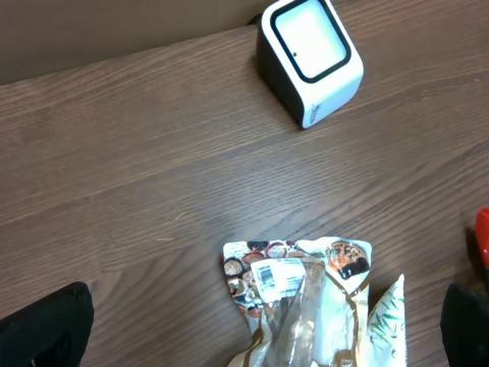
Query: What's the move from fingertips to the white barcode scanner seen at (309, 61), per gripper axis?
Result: Right: 5.0cm, then up: 3.5cm, then forward: 30.2cm
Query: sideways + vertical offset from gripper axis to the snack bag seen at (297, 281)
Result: Right: 3.4cm, then down: 14.9cm
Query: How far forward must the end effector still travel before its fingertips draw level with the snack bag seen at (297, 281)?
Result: About 17.1cm
